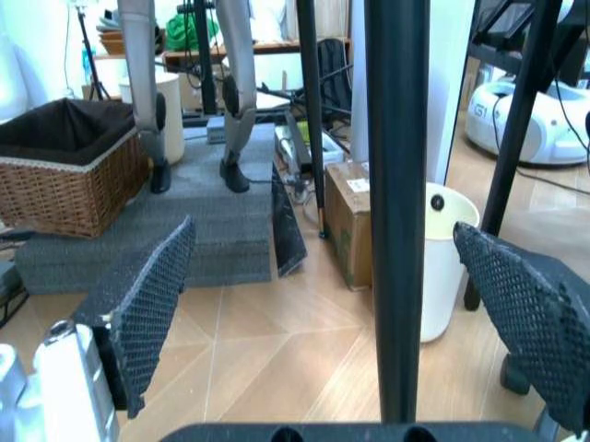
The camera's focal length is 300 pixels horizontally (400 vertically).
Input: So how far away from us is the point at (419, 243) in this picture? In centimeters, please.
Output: 26.7
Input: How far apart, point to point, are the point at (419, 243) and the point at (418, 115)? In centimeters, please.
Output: 8.6
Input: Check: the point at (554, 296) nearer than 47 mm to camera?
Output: No
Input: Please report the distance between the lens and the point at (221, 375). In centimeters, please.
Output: 69.8
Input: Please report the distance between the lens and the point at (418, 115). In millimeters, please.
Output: 233
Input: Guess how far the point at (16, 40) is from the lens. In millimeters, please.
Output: 2172
